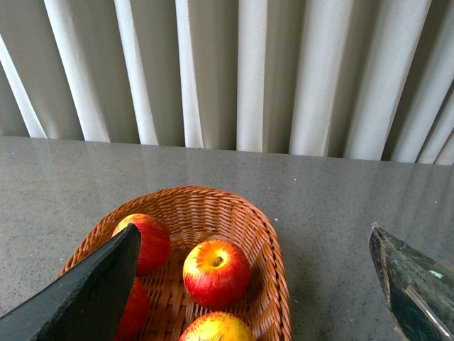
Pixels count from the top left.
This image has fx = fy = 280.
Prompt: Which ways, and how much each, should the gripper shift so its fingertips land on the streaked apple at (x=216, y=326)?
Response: 0.017 meters left, 0.151 meters down, 0.059 meters forward

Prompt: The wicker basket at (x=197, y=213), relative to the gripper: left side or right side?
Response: left

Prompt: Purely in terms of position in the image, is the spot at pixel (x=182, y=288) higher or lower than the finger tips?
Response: lower

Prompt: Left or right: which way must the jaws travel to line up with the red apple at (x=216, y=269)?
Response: left

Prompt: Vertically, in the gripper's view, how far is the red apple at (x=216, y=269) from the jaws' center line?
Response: 0.158 meters down

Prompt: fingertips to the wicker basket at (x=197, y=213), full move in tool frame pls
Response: 0.053 meters left, 0.199 meters down, 0.269 meters forward

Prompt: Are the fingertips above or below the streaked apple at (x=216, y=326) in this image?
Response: above

